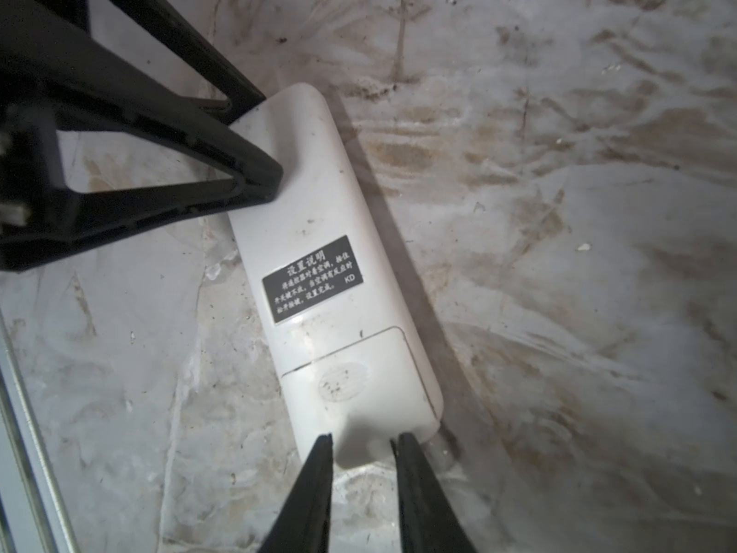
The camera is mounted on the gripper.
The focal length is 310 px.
What's the z-distance of the battery cover seen at (361, 383) from the camera (millimetres)? Answer in JSON. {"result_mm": 104}
Looking at this photo, is the spot at pixel (24, 207) or the spot at pixel (529, 378) farther from where the picture was taken? Answer in JSON. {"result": "spot at pixel (529, 378)"}
How far away does the black label seen at (312, 280) sit from the point where this was shot (millimetres)? Answer in JSON. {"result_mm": 111}
Compared with the spot at pixel (510, 100), is the spot at pixel (163, 265) closer to the camera? Answer in JSON. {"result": false}
Distance of the spot at pixel (640, 137) from the lens (millimetres)? Answer in JSON. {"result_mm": 105}
Distance of the spot at pixel (713, 20) from the lens (millimetres)? Answer in JSON. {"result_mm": 102}
